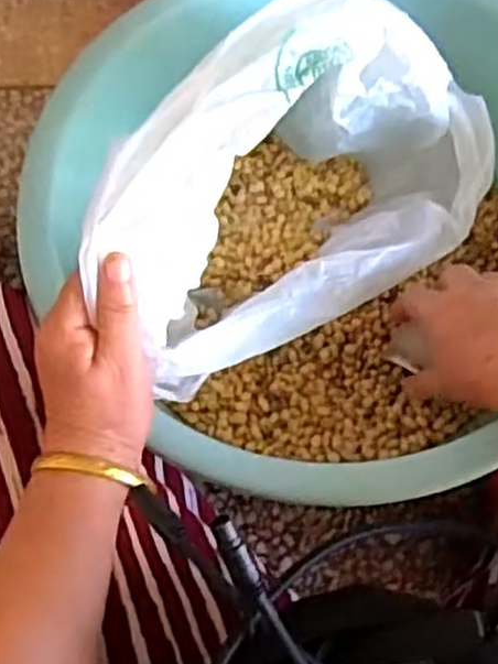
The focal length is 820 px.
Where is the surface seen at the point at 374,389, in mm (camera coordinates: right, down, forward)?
(88, 40, 574)

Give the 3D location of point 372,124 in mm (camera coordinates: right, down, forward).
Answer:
(87, -145, 577)

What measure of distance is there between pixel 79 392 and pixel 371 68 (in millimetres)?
279

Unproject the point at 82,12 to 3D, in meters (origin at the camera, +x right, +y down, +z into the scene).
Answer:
(-0.228, -0.437, 1.132)

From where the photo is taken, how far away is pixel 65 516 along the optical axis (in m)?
0.385

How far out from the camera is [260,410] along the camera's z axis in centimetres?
54.6

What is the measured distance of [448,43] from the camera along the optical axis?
60.2 centimetres

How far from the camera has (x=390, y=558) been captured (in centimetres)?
89.1

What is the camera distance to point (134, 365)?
1.346 feet

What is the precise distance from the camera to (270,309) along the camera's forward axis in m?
0.467

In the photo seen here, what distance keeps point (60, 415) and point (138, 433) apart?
0.130 ft

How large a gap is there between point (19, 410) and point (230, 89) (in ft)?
0.689

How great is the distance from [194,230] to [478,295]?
0.176 meters

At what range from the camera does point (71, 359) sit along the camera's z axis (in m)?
0.400

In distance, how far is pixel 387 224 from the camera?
0.556m

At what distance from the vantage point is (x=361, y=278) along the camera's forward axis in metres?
0.512
